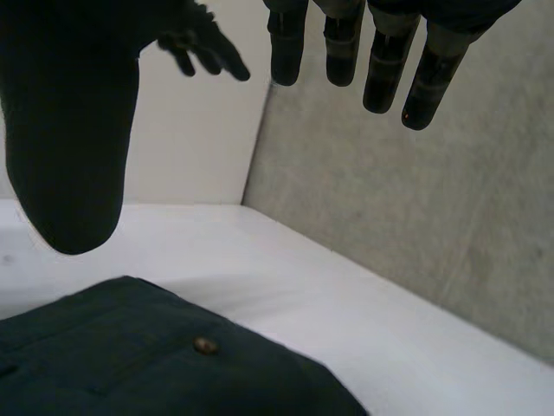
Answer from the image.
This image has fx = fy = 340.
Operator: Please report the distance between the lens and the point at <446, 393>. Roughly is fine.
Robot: 37 centimetres.
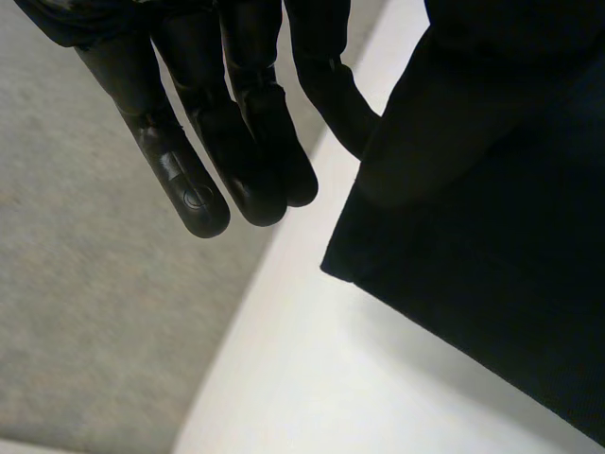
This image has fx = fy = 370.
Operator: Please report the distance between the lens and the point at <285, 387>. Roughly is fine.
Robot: 43 centimetres.
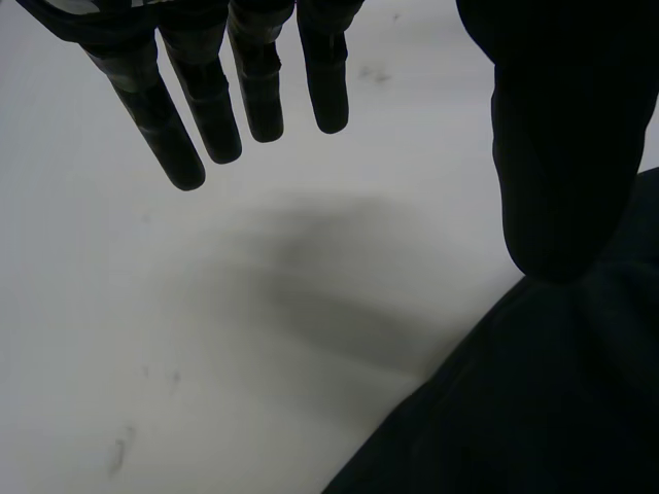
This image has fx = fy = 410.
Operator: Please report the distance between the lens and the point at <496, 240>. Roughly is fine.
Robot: 22 centimetres.
